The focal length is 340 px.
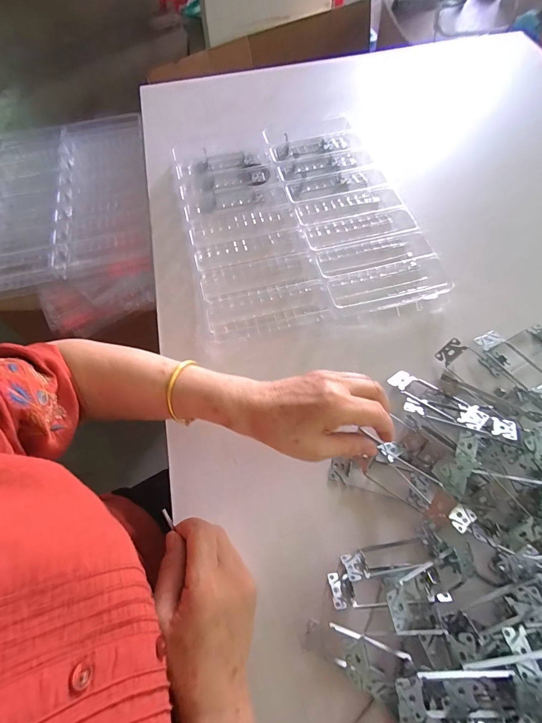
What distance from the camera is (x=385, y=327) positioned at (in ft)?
1.56

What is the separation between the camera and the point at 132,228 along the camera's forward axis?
581mm

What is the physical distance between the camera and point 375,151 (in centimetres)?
87.4

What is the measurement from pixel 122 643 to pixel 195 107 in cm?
85.7

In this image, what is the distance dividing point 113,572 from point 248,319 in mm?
334

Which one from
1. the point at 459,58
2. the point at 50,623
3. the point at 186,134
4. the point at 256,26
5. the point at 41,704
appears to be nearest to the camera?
the point at 41,704

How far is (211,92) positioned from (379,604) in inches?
35.99

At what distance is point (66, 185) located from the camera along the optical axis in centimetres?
66.0

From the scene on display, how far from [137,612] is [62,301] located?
0.67 m

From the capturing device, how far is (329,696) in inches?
11.72

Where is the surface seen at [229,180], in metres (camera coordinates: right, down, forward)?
(-0.074, -0.317, 0.606)

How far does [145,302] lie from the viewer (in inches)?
30.86

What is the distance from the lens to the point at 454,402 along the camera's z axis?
0.40 m

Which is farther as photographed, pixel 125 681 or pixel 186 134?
pixel 186 134

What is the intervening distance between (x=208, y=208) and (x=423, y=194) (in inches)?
24.86

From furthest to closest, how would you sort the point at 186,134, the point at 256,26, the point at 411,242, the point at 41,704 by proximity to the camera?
1. the point at 256,26
2. the point at 186,134
3. the point at 411,242
4. the point at 41,704

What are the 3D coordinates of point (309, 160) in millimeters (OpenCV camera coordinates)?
(66, -350, 609)

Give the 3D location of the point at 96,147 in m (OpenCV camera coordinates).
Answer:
(-0.366, -0.448, 0.714)

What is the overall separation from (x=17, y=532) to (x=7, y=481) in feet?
0.12

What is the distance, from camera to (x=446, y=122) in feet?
2.70

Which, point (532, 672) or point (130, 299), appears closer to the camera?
point (532, 672)

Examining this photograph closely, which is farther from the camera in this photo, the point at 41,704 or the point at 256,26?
the point at 256,26

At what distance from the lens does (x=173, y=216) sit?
1.872 feet
